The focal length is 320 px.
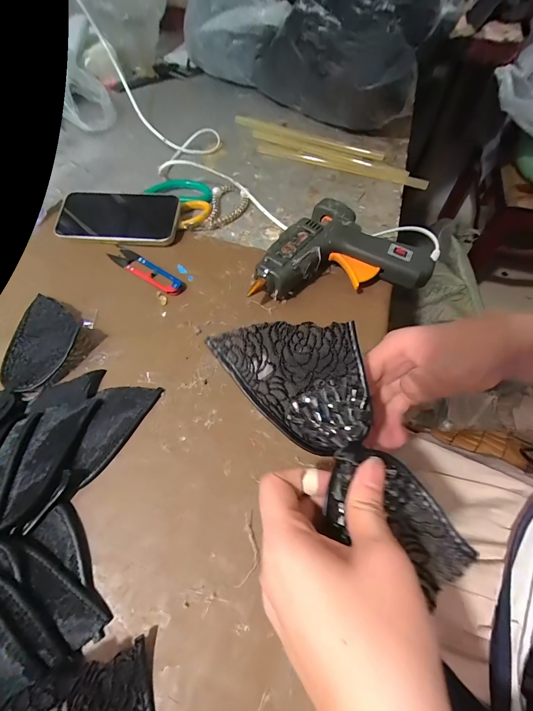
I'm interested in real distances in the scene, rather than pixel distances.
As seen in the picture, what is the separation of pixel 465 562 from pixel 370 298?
0.263 metres

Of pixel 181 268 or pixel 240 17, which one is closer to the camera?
pixel 181 268

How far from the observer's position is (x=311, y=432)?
0.199 m

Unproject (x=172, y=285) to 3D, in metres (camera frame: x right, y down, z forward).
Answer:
(-0.108, -0.081, 0.370)

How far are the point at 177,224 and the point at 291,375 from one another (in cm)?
30.4

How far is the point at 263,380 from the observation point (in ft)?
0.721

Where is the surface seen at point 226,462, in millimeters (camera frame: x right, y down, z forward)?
(-34, 93, 279)

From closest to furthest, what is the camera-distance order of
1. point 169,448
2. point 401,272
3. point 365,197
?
point 169,448 < point 401,272 < point 365,197

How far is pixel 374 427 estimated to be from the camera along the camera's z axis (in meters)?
0.259

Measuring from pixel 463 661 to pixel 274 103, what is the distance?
0.805 meters

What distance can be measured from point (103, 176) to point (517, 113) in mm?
812

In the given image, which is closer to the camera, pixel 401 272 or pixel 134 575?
pixel 134 575

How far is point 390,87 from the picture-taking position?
432mm

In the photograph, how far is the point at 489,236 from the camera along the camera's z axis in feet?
3.131

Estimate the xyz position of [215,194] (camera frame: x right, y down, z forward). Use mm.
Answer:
(-73, -230, 459)

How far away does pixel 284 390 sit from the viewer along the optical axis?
220mm

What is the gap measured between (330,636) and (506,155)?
1245mm

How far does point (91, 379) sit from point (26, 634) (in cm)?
19.0

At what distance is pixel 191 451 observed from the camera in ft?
0.929

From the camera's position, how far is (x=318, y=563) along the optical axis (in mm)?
146

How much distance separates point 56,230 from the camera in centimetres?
41.7

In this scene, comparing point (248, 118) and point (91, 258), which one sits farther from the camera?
point (248, 118)

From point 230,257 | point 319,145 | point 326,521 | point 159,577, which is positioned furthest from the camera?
point 319,145
